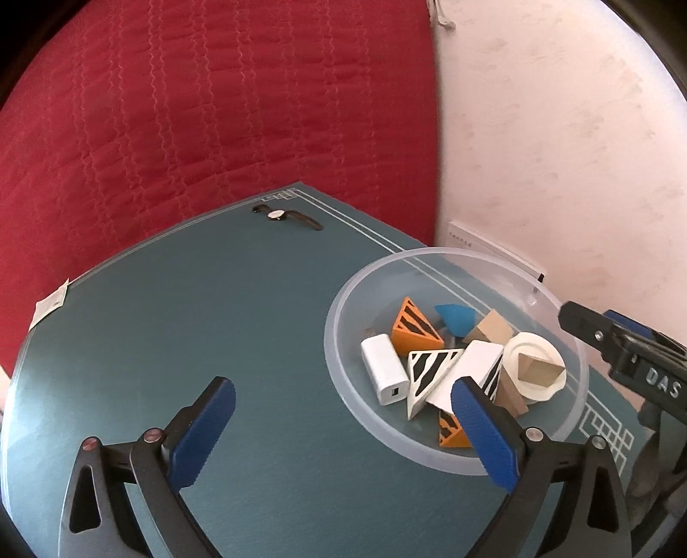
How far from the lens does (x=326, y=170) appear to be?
61.6 cm

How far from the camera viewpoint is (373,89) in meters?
0.54

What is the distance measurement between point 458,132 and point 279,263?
2.469 feet

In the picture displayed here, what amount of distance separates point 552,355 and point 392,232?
0.890 ft

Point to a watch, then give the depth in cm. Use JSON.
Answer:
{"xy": [286, 214], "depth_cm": 42.9}

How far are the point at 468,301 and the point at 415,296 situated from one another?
2.28 inches

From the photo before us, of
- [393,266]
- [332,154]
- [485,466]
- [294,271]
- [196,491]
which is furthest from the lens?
[332,154]

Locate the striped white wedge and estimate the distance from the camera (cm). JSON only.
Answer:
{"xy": [430, 373], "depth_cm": 16.2}

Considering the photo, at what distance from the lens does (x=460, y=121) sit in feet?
2.11

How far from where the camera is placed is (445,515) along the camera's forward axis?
11.5 centimetres

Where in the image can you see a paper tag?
(52,302)

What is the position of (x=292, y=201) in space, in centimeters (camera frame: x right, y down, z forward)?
(-10.8, -20.4, 50.3)

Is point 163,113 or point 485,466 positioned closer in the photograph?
point 485,466

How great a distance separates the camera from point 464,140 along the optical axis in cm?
67.0

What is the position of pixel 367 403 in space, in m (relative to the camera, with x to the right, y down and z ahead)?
(0.013, 0.060, 0.149)

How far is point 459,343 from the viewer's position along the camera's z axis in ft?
0.67

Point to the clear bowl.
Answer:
(339,326)

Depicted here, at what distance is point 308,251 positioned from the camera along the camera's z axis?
0.35m

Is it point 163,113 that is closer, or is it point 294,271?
point 294,271

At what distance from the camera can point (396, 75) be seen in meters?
0.53

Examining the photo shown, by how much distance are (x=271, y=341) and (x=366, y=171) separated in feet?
1.98
